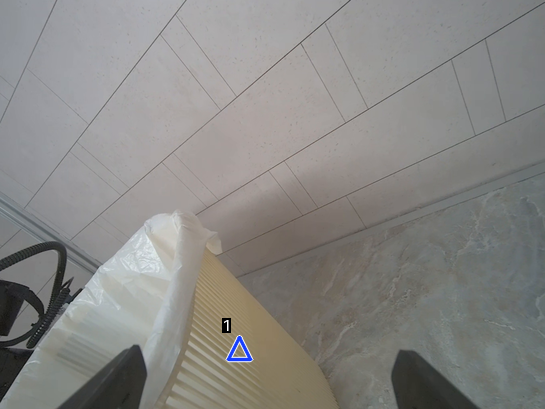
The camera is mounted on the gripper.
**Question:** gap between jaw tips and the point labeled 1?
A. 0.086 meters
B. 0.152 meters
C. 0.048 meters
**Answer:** B

